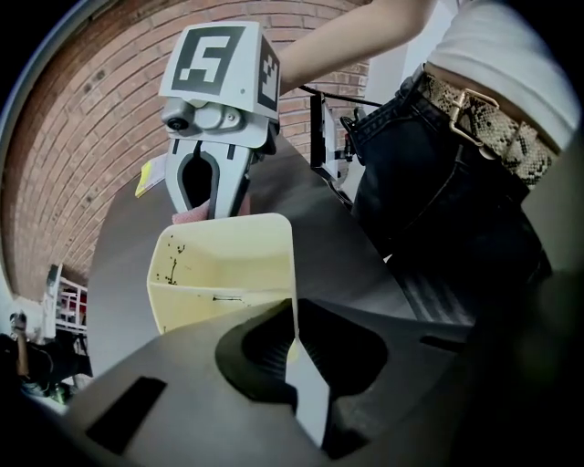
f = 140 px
| the spot at pixel (x=178, y=247) observed depth | 0.122 metres |
| the spot at pixel (x=178, y=247) to the spot at pixel (x=408, y=306) dist | 0.301 metres |
| the spot at pixel (x=279, y=176) z distance from camera | 0.279 metres |
| est. distance the spot at pixel (x=172, y=220) to the spot at pixel (x=223, y=176) | 0.239 metres |
| closer: the spot at pixel (x=171, y=185) or the spot at pixel (x=172, y=220) | the spot at pixel (x=171, y=185) |
| more distant of the spot at pixel (x=223, y=176) / the spot at pixel (x=408, y=306) | the spot at pixel (x=408, y=306) |
| depth of the spot at pixel (x=332, y=294) | 0.167 metres |
